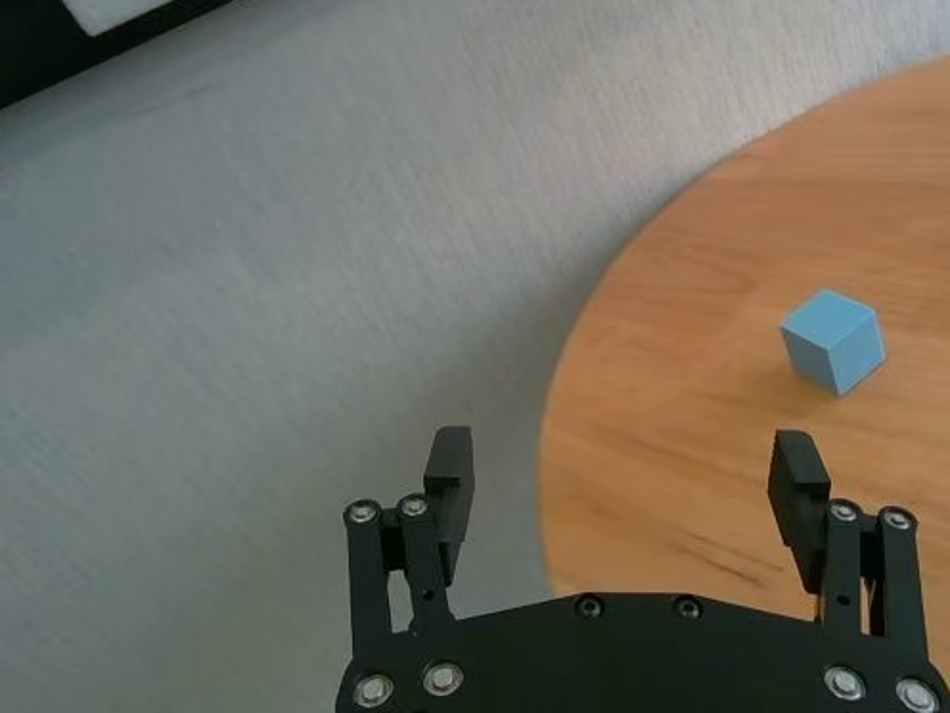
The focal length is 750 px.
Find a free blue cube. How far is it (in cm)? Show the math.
Position in the image: (834, 338)
Opposite edges: (797, 370), (872, 308)
Size in the image = √((872 − 797)² + (370 − 308)²) = 97 px
Physical size ≈ 4.5 cm
Depth = focal length × physical size ÷ size in the image = 750 × 4.5 ÷ 97 = 34.8 cm
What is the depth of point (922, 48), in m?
0.595
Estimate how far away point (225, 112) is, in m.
0.443
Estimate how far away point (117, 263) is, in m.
0.454
